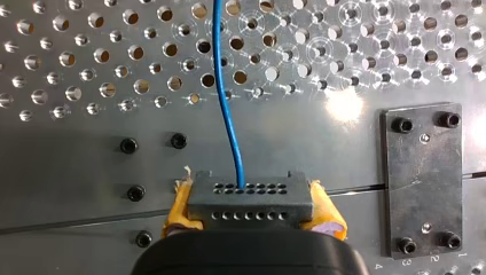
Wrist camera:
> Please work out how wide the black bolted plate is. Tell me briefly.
Around 2.0 in, I'd say.
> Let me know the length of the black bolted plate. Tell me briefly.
It's about 3.9 in long.
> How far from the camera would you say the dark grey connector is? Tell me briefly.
Estimated at 4.7 in.
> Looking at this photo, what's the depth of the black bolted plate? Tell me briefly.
Approximately 8.8 in.
